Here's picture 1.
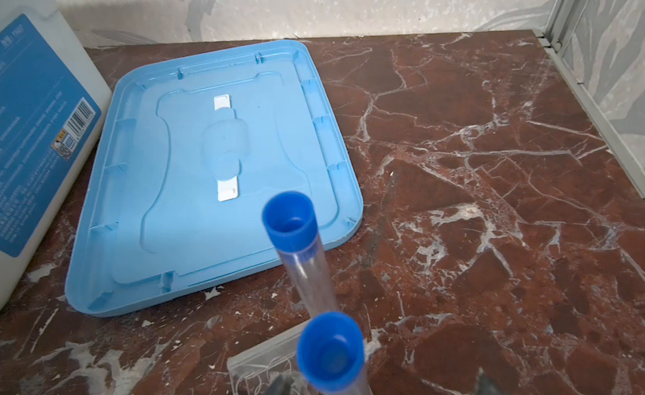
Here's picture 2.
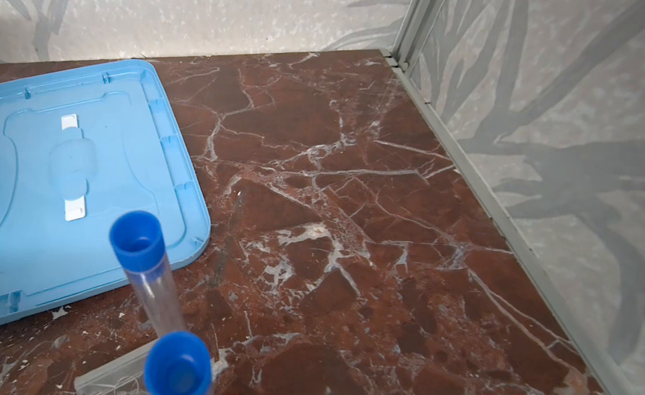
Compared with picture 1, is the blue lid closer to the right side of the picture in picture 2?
No.
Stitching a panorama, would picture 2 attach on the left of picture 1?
No.
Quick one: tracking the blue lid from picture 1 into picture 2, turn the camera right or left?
Left.
